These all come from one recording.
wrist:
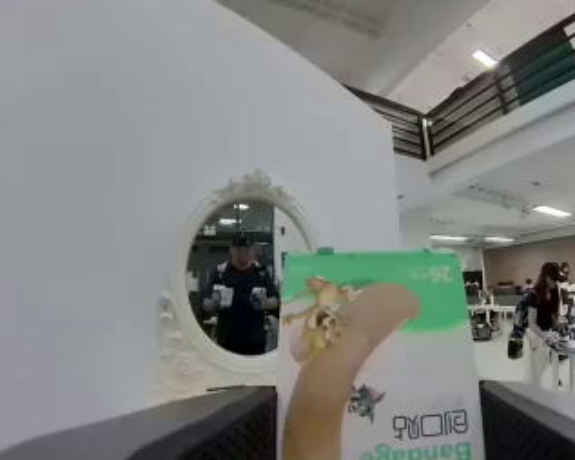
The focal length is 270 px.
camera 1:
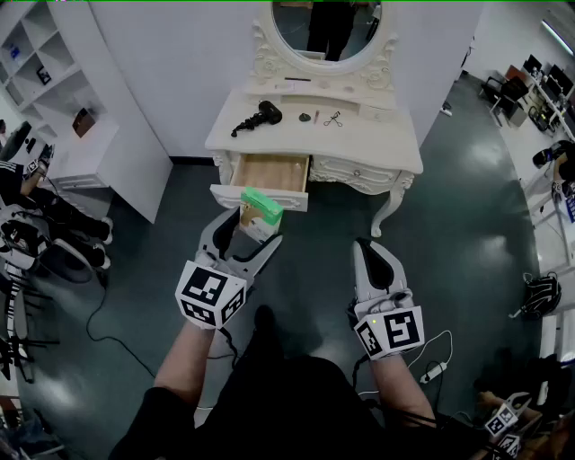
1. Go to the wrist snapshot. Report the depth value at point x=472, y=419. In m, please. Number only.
0.074
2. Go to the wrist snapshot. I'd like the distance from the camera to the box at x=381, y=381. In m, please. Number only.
0.092
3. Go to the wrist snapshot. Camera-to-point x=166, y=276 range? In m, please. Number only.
0.929
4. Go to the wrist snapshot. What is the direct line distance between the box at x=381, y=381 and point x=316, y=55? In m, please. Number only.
5.826
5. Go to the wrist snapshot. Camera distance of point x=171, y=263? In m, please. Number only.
0.941
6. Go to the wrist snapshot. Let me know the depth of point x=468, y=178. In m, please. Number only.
2.851
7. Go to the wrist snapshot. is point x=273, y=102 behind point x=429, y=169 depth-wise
No.
